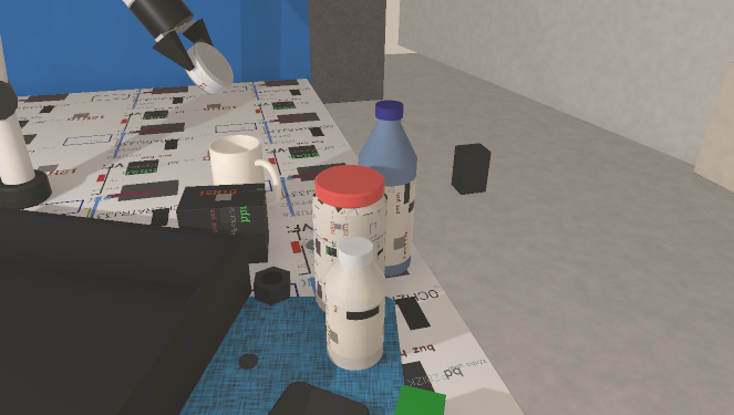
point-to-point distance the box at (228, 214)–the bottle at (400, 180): 0.203 meters
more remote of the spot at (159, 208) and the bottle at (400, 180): the spot at (159, 208)
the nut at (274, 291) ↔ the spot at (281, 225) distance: 0.167 meters
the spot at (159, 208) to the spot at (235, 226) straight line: 0.206 meters
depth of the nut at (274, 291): 0.555 meters
